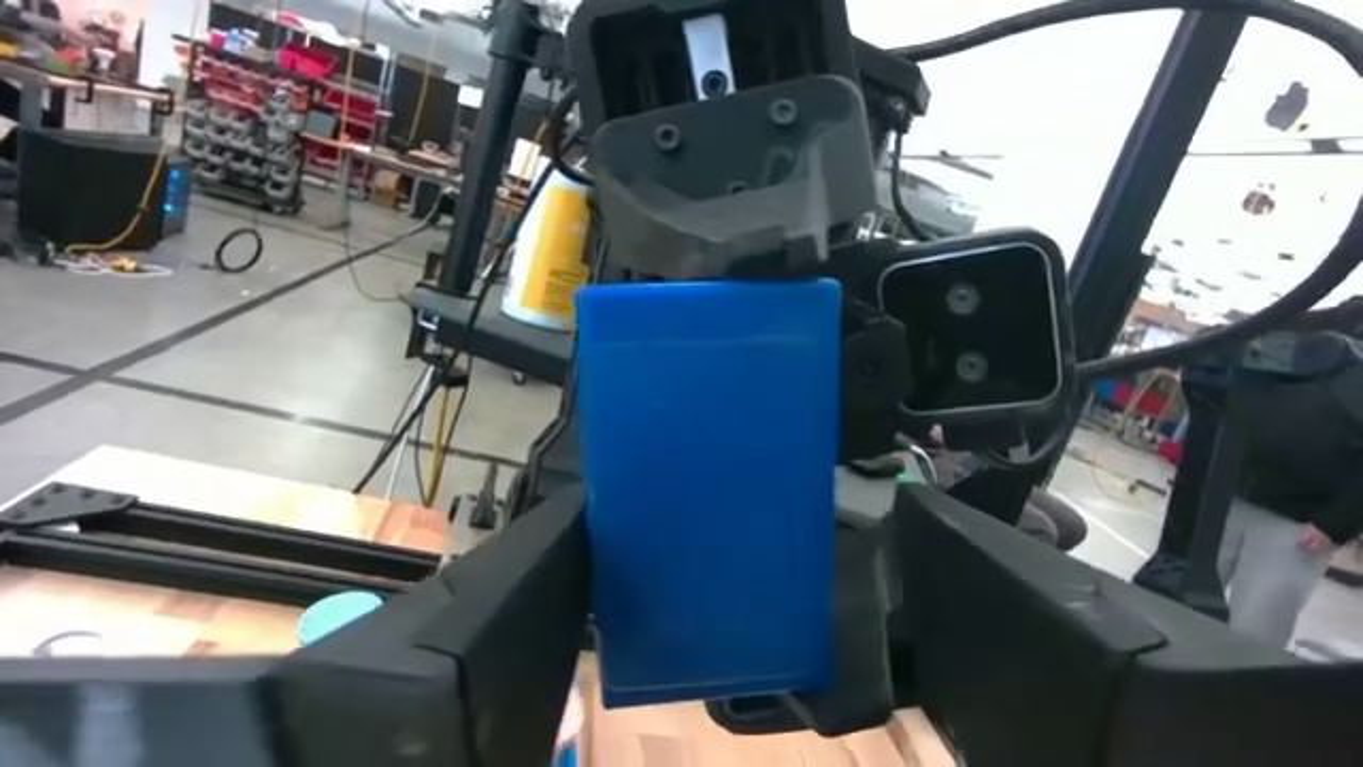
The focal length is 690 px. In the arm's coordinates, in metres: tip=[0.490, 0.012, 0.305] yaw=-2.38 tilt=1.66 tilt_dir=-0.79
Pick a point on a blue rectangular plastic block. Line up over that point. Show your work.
Blue rectangular plastic block: at (708, 354)
Spot straight below the gripper: below the picture
Error right in the picture ≈ -0.014 m
Error up in the picture ≈ -0.009 m (measured parallel to the ground, though from here the point appears above the landing spot)
Picture right, in the arm's axes = (cos(yaw), sin(yaw)) = (cos(-2.38), sin(-2.38)) = (-0.724, -0.690)
Picture up, in the arm's axes = (-sin(yaw), cos(yaw)) = (0.690, -0.724)
Move = error right × picture right + error up × picture up = -0.014 × (-0.724, -0.690) + (-0.009) × (0.690, -0.724) = (0.004, 0.016) m
Target = tip + move = (0.490, 0.012) + (0.004, 0.016) = (0.494, 0.028) m
Length of the move = √(0.004² + 0.016²) = 0.016 m
Lined up before the move (within 0.02 m)? 0.016 < 0.02, so yes
